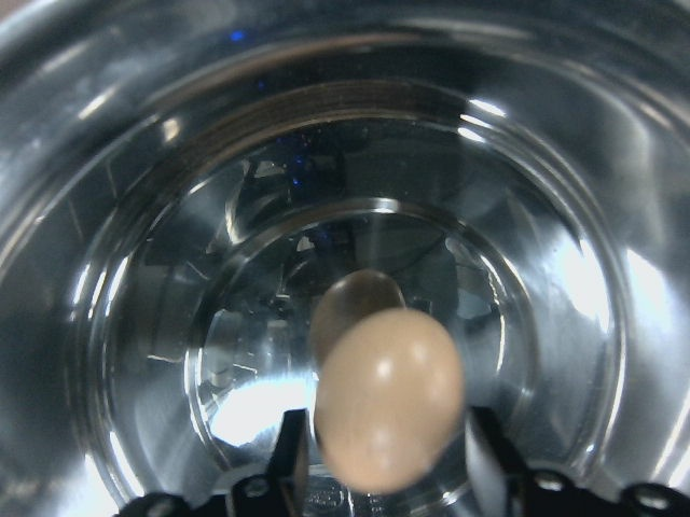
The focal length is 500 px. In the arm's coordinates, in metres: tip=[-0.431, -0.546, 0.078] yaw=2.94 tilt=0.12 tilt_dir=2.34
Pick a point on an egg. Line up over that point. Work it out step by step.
Egg: at (389, 397)
Spot straight below the gripper: (386, 439)
Offset right in the image ≈ -0.003 m
Offset up in the image ≈ 0.025 m
Image right, in the arm's axes = (cos(yaw), sin(yaw)) = (cos(2.94), sin(2.94)) = (-0.980, 0.200)
Image up, in the arm's axes = (-sin(yaw), cos(yaw)) = (-0.200, -0.980)
Move = offset right × image right + offset up × image up = -0.003 × (-0.980, 0.200) + 0.025 × (-0.200, -0.980) = (-0.002, -0.025) m
Goal = tip + move = (-0.431, -0.546) + (-0.002, -0.025) = (-0.433, -0.571) m
Distance to move = √((-0.002)² + (-0.025)²) = 0.025 m
Lined up before moving (within 0.02 m)? 0.025 ≥ 0.02, so no
